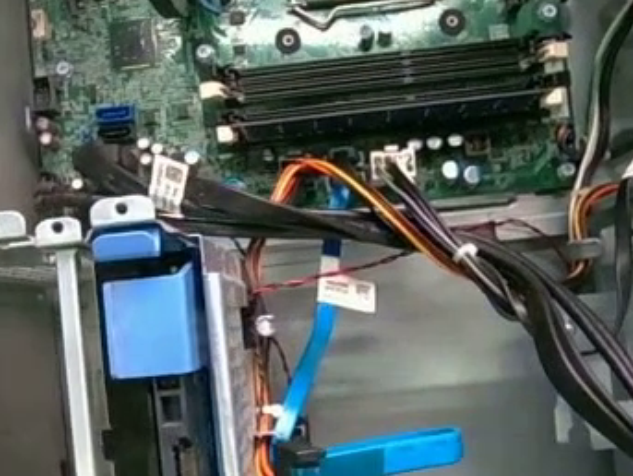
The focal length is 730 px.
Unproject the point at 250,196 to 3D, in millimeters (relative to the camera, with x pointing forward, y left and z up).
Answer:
(267, 24, 15)

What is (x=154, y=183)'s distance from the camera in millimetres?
268

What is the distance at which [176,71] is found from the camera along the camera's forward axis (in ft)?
1.125

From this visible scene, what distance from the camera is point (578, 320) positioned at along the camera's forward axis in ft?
0.820

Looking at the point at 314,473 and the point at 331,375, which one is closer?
the point at 314,473

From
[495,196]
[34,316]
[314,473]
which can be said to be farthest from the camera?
[495,196]

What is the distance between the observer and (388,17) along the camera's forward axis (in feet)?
1.123

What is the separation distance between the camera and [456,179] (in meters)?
0.333

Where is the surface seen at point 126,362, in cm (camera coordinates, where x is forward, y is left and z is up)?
(19.0, 5.0, -3.3)

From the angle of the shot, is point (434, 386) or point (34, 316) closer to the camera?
point (34, 316)

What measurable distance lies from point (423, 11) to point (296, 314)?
0.150 meters

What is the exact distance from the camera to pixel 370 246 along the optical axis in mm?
307

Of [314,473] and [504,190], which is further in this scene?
[504,190]

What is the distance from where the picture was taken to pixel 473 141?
1.078 ft

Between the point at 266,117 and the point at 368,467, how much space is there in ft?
0.550

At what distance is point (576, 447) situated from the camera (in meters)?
0.335

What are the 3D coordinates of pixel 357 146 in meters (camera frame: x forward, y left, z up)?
(0.330, -0.018, 0.040)

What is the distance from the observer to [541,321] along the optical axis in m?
0.245

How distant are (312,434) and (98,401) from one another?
0.163m

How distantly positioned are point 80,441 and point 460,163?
0.688 feet

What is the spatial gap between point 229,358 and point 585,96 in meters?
0.223

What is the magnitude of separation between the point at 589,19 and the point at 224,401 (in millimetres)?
259

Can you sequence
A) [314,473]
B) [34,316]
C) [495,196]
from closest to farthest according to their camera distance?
[314,473] → [34,316] → [495,196]
